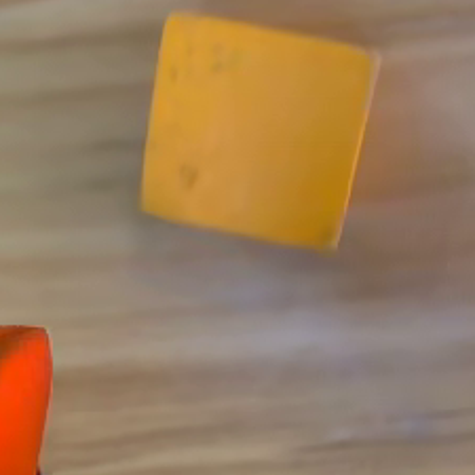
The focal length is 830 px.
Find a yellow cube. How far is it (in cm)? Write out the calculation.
Location: (258, 121)
Edge pixels: (152, 111), (357, 152)
Apparent span = √((357 − 152)² + (152 − 111)²) = 209 px
Physical span ≈ 3.9 cm
Depth = focal length × physical span ÷ apparent span = 830 × 3.9 ÷ 209 = 15.5 cm
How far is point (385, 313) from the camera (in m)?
0.205
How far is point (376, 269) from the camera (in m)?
0.202
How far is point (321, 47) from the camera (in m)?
0.148
